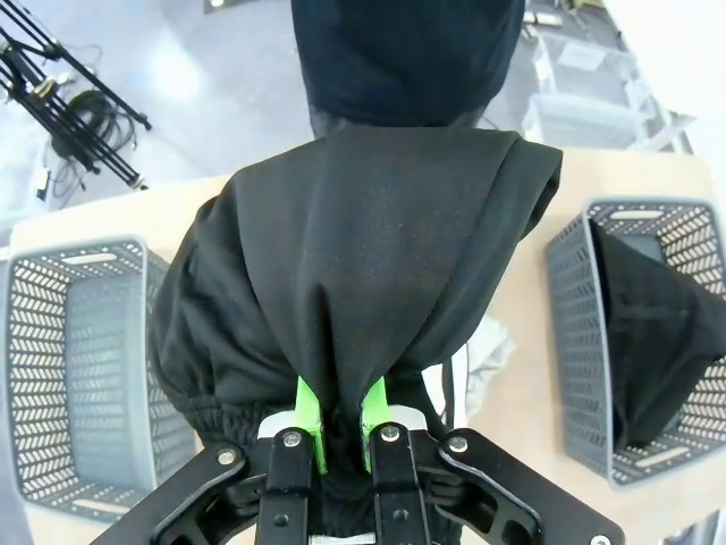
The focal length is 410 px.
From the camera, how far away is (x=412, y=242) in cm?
13.2

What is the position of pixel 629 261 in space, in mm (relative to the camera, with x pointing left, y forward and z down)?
(-269, 356, -21)

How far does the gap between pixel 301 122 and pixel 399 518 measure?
1.603 meters

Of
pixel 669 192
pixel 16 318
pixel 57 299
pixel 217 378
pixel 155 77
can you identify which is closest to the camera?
pixel 217 378

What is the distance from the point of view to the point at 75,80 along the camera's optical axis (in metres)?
1.579

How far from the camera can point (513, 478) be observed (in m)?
0.084

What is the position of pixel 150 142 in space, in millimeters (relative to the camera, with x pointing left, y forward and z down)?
(892, 1504, -589)

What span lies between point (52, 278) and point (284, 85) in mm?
1363

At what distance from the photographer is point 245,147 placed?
1.493 metres

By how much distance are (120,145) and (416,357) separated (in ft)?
6.008

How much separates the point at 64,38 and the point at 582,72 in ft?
9.273

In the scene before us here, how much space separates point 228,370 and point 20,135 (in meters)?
2.181

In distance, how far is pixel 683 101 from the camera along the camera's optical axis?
1.801 feet

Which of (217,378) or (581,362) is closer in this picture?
(217,378)

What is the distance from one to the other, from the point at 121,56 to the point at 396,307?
223.6cm

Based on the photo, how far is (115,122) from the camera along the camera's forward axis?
1514mm

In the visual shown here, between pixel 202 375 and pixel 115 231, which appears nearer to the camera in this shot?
pixel 202 375

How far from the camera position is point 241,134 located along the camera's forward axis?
1504 mm

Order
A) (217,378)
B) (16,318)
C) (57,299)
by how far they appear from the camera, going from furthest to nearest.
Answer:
(57,299) → (16,318) → (217,378)

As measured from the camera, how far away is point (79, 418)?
1.471 feet

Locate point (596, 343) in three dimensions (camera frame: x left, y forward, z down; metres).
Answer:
(-0.232, 0.362, 0.060)

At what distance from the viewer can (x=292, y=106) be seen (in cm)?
152.2

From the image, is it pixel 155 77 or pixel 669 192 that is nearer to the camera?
pixel 669 192
